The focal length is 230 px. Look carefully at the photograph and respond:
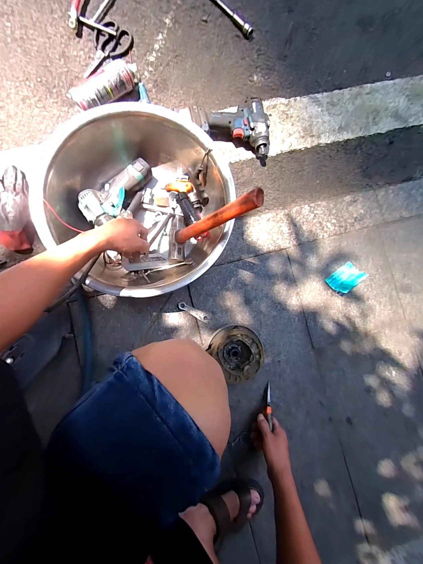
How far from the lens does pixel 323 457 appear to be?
0.64m

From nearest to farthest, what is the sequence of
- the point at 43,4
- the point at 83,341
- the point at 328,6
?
1. the point at 83,341
2. the point at 43,4
3. the point at 328,6

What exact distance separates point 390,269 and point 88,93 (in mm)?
954

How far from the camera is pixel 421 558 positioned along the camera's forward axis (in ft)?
2.04

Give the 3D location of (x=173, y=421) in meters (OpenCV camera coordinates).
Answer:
(-0.027, 0.100, 0.166)

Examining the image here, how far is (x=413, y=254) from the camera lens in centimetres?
70.0

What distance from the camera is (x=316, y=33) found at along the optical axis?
0.70 metres

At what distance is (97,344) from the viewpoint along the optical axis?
582mm

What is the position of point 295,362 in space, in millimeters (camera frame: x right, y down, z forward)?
(238, 226, 655)

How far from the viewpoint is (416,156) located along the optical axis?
71.4cm

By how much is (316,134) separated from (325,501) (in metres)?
1.04

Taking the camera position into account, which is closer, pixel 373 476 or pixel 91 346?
pixel 91 346

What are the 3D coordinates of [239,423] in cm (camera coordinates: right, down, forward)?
(7.5, 37.9, 62.0)

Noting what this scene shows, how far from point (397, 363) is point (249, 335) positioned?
1.518ft

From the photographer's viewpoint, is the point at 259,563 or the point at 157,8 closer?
the point at 259,563

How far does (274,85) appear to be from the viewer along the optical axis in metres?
0.68

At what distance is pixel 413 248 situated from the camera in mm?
697

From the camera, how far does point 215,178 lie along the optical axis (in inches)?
21.77

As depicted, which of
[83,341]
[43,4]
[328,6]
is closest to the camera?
[83,341]

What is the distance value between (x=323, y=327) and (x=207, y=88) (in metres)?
0.77

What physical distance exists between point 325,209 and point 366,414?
0.60m

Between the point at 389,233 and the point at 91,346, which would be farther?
the point at 389,233

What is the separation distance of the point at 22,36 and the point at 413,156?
117.4cm
